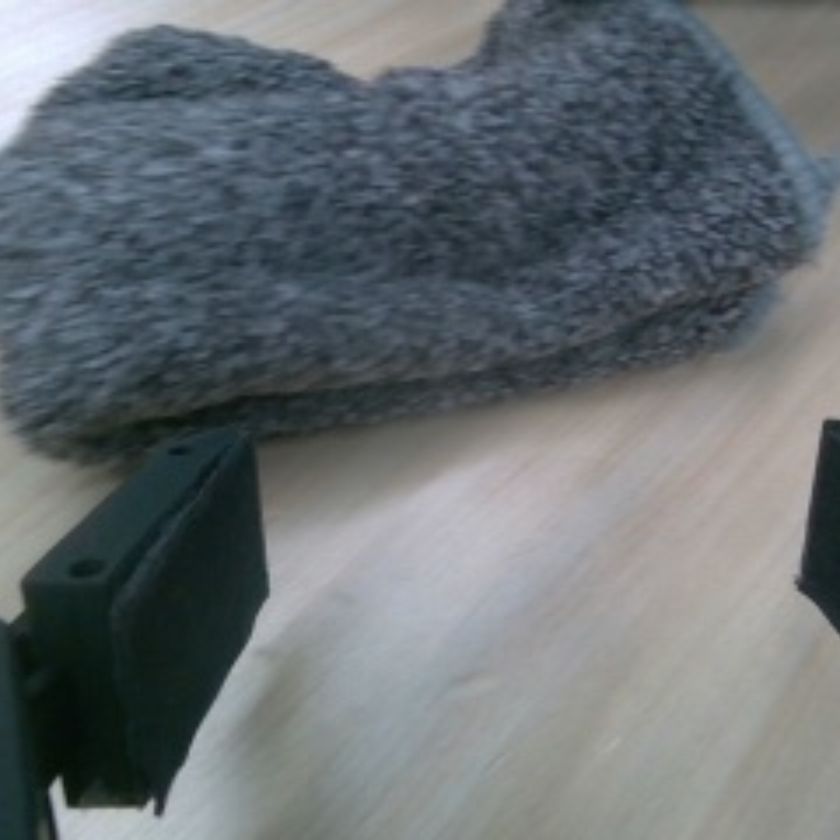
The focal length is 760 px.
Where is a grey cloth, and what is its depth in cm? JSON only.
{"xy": [285, 250], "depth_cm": 12.2}
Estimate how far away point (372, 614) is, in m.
0.127
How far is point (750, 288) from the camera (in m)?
0.159
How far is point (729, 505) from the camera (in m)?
0.144
